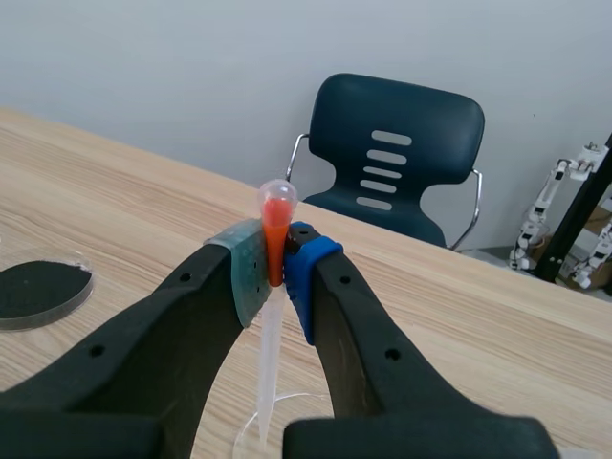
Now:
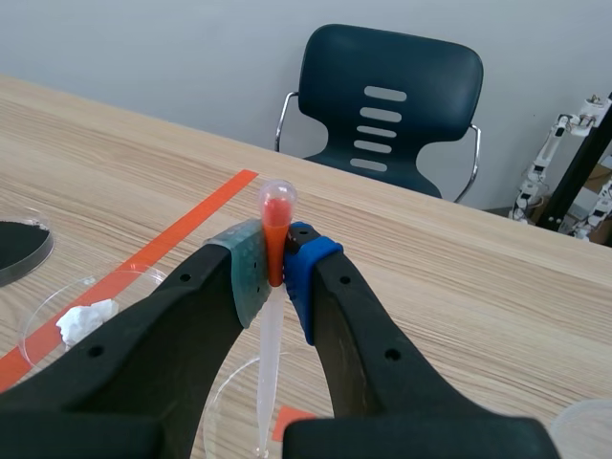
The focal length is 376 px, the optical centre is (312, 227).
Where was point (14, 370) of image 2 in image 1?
hidden
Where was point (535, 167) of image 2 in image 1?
[536, 209]
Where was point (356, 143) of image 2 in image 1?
[362, 183]
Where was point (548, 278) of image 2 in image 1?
[542, 328]
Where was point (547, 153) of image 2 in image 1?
[547, 195]
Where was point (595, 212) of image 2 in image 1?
[595, 254]
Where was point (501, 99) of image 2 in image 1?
[502, 144]
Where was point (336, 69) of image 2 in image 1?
[345, 114]
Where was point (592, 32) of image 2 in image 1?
[587, 85]
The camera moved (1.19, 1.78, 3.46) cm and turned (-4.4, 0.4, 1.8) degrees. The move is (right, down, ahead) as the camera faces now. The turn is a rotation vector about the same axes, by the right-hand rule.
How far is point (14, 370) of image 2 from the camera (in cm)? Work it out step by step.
In image 1: hidden, so can't triangulate
Estimated depth ≈ 20.9 cm
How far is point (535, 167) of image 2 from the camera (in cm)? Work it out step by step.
In image 1: (536, 209)
Lens distortion: small
With the camera's turn undone = (536, 209) rotated by (4.4, -0.4, -1.8) degrees = (533, 173)
Shift in y = 173 − 167 = 6 px, too small to triangulate
Estimated depth ≈ 146.1 cm
